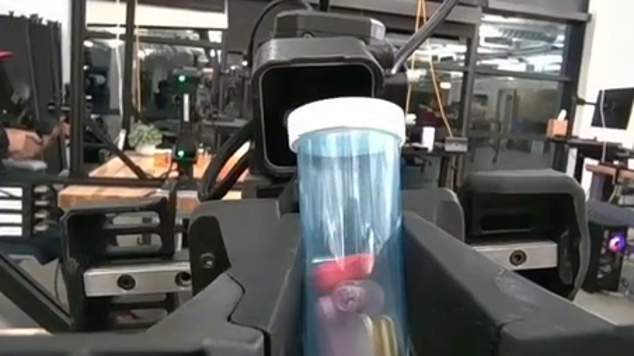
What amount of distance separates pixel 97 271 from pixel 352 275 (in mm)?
108

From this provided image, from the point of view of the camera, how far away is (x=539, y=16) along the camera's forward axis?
4.56m

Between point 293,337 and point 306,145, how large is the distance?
0.118 ft

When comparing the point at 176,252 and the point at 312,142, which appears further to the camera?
the point at 176,252

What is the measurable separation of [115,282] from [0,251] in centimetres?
35.2

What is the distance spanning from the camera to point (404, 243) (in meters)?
0.09

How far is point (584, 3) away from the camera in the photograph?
4632 mm

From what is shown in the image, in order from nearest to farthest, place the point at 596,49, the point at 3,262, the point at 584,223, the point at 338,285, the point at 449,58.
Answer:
1. the point at 338,285
2. the point at 584,223
3. the point at 3,262
4. the point at 449,58
5. the point at 596,49

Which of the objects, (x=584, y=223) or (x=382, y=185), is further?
(x=584, y=223)

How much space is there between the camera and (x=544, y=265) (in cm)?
15.7

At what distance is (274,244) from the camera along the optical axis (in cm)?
8.7

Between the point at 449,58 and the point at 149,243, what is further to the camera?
the point at 449,58

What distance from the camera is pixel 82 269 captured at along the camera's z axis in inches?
6.14

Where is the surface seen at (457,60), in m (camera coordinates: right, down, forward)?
(1.360, -1.133, 4.377)

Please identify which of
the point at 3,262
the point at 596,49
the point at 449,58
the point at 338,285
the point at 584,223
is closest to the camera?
the point at 338,285

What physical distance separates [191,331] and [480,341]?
0.04 metres

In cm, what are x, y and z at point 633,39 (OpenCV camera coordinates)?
(308.8, -134.8, 438.8)

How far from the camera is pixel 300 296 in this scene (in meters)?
0.09

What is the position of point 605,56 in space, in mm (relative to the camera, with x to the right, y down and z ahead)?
(2967, -1249, 4639)

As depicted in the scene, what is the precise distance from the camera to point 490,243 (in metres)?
0.16

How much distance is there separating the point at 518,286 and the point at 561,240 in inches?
4.00

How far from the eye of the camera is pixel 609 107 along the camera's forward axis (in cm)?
330.5

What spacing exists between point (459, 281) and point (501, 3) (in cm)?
508.2
